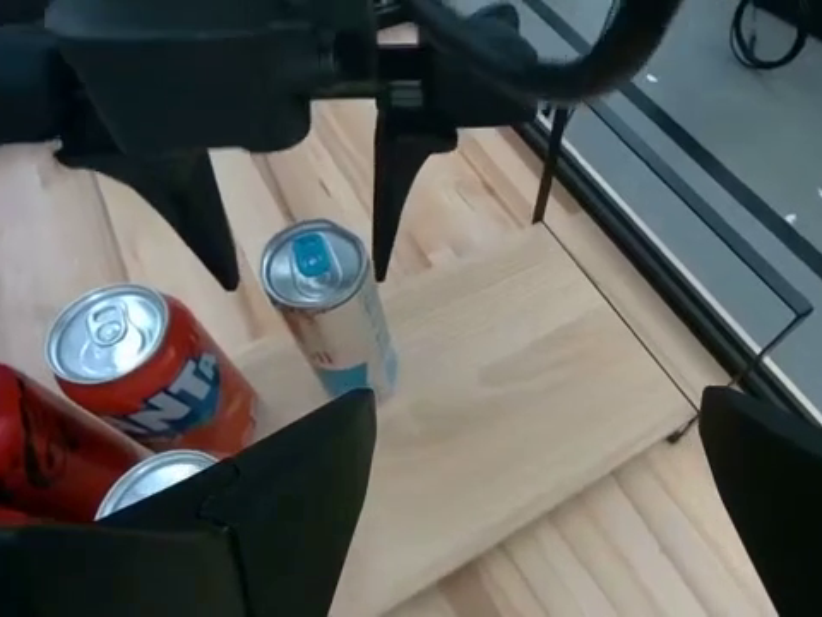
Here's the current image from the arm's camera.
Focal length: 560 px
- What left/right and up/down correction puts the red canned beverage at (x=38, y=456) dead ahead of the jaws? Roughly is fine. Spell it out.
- left nine inches; down four inches
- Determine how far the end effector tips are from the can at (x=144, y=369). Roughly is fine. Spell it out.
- nine inches
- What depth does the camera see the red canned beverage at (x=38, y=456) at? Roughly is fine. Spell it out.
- ten inches
